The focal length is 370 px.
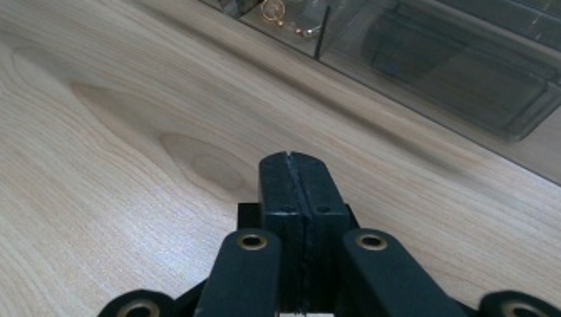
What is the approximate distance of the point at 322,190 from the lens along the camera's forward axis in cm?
8.7

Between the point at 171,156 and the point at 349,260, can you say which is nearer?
the point at 349,260

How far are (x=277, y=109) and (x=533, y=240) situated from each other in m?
0.12

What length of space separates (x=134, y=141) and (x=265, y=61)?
0.271 feet

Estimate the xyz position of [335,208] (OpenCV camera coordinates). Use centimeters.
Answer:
(1.2, 1.1, 7.9)

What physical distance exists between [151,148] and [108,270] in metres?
0.06

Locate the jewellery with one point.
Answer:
(277, 4)

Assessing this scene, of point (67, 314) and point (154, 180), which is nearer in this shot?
point (67, 314)

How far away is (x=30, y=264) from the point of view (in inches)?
4.93

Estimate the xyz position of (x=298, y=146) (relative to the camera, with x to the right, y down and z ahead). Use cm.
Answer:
(0.8, -0.5, 17.0)

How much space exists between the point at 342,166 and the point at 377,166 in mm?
17

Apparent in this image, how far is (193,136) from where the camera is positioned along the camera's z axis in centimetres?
16.5

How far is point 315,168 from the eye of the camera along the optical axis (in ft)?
0.33

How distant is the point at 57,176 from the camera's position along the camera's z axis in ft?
0.48

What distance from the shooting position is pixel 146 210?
14.3 centimetres

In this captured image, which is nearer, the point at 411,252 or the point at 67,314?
the point at 67,314

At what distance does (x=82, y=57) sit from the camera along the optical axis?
0.602 ft

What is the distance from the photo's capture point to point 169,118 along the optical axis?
0.17m
